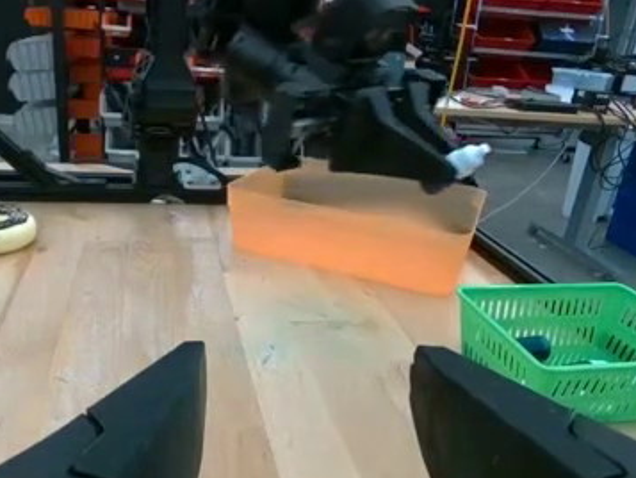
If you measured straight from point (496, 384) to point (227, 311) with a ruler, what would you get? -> 0.431 m.
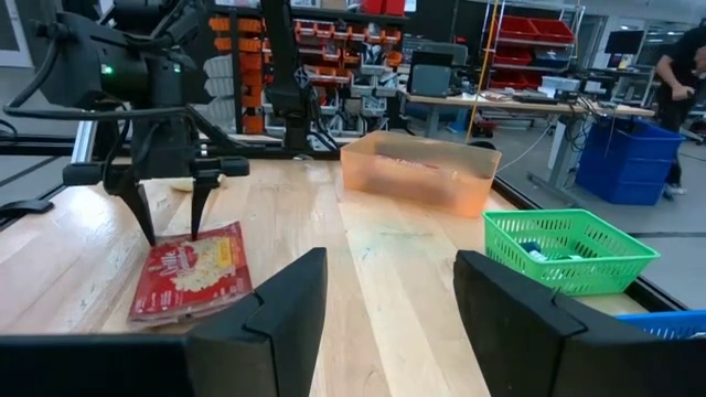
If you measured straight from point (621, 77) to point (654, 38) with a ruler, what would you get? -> 1.070 m.
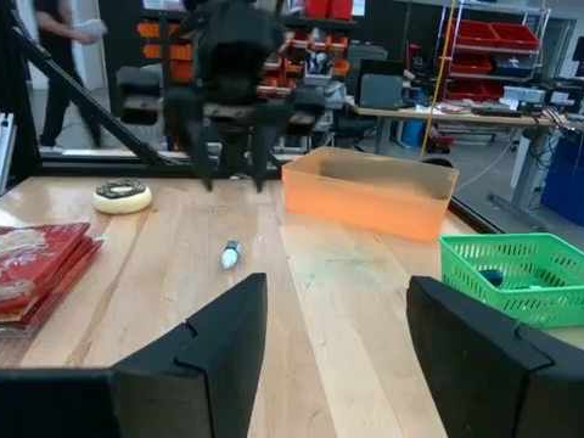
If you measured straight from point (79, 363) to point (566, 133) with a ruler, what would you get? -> 3.213 m.
